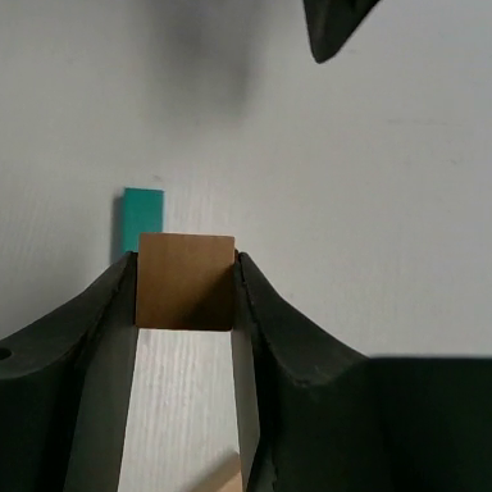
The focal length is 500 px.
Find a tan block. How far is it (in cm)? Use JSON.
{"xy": [186, 270], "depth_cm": 13.4}
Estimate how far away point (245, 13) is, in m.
0.378
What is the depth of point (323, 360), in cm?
7.4
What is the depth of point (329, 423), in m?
0.042
